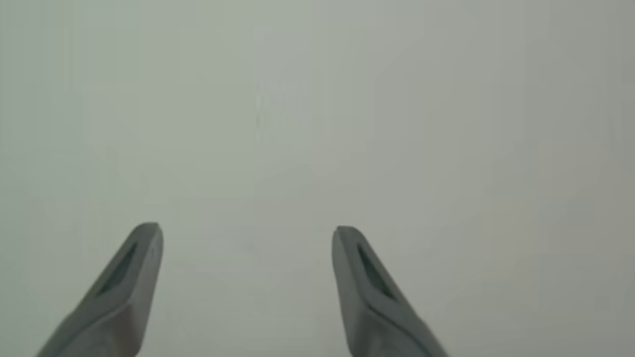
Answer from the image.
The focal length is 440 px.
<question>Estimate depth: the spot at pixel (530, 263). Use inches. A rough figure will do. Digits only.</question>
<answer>23</answer>
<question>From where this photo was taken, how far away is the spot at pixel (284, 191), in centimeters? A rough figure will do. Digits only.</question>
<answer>53</answer>
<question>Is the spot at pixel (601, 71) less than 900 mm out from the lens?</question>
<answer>yes</answer>
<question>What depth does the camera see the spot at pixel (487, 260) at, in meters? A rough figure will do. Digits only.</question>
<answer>0.59</answer>
